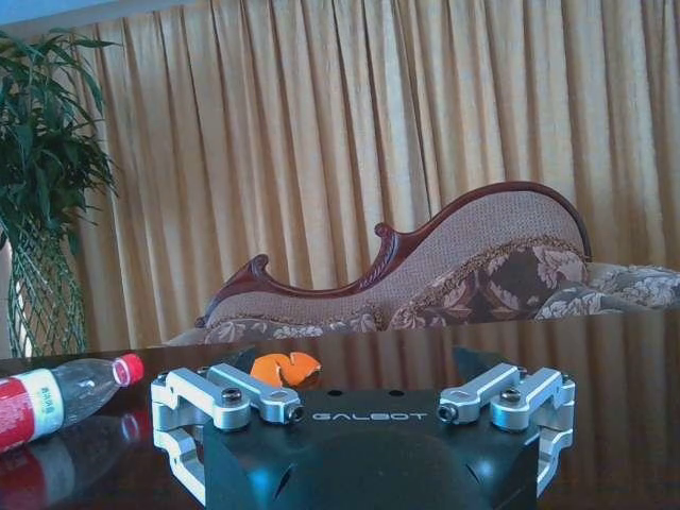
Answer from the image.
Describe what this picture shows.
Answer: A robot gripper is over a shiny dark table with a plastic bottle and a piece of orange peel on it, with a carved sofa, long curtains and a green plant behind.
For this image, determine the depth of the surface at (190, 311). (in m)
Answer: Its depth is about 2.54 m.
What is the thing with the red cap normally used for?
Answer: It is normally used for holding a drink.
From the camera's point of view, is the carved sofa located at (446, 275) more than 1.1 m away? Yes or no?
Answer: yes
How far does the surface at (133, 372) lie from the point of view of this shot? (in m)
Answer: Somewhere near 0.44 m.
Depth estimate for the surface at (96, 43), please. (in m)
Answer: Somewhere near 1.91 m.
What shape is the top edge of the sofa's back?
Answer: Curved and wavy
